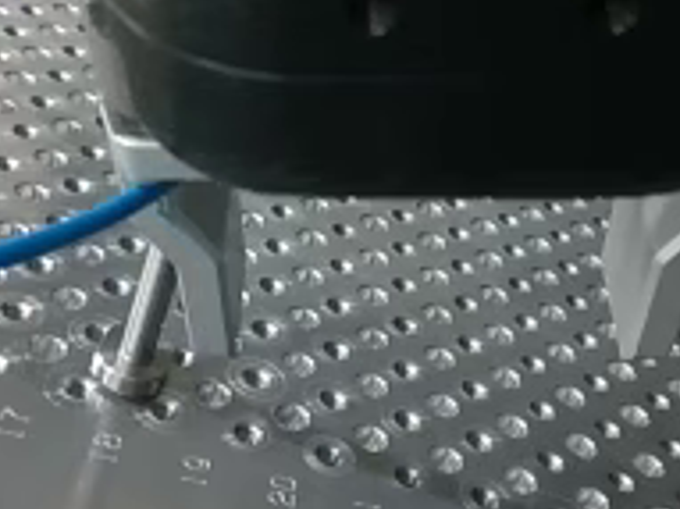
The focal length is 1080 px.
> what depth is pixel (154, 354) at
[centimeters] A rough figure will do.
about 25 cm
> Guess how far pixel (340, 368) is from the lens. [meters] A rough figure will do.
about 0.28 m
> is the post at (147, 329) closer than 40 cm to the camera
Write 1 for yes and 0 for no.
1
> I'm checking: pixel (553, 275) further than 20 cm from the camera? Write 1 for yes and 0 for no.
1
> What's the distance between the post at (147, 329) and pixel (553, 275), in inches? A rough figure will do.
about 6 in
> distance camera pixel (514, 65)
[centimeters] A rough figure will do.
about 8 cm
